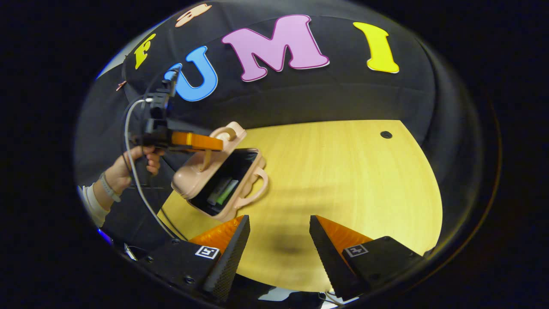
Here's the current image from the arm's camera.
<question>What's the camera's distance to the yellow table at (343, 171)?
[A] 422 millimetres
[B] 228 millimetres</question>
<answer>A</answer>
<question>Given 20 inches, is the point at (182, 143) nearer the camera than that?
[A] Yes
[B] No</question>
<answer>A</answer>
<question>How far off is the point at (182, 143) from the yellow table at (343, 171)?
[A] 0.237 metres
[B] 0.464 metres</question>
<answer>B</answer>
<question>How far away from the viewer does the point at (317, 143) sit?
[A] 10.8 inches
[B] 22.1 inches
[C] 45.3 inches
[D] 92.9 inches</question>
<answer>B</answer>
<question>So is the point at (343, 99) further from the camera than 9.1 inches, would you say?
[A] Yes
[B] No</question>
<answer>A</answer>
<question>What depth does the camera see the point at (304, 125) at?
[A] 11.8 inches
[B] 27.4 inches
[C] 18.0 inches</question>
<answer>B</answer>
